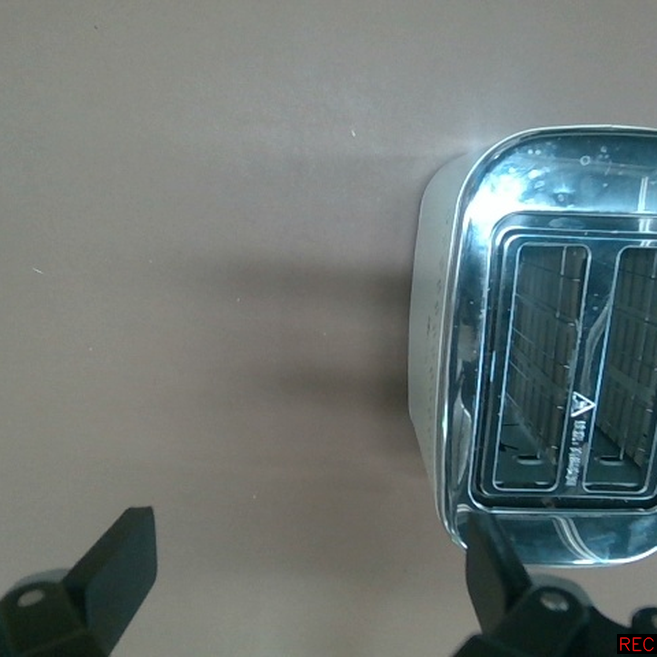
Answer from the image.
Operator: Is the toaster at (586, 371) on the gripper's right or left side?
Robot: right
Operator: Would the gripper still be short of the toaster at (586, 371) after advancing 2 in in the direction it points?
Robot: yes
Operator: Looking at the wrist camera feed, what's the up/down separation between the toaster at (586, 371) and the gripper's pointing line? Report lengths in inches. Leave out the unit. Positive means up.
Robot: 0.9
